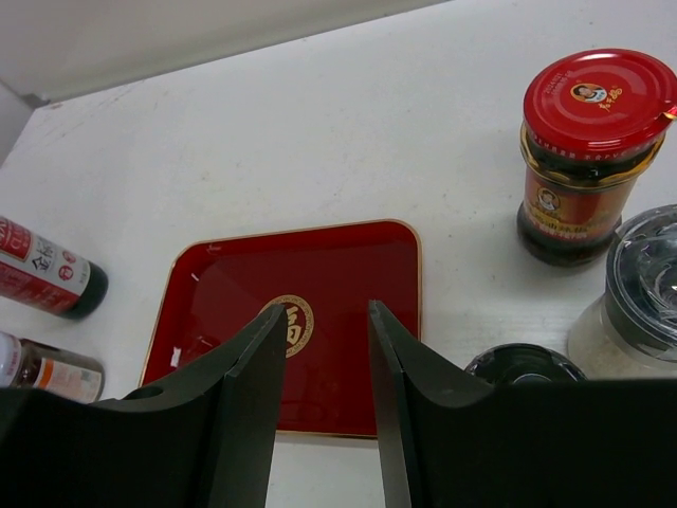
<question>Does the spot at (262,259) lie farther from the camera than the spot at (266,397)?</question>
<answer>yes</answer>
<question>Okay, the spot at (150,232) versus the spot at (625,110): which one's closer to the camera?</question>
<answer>the spot at (625,110)</answer>
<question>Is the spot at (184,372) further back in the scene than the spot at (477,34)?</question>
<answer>no</answer>
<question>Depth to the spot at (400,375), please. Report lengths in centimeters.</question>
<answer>8.3 centimetres</answer>
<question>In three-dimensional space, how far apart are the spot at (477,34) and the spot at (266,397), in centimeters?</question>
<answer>45.0 centimetres</answer>
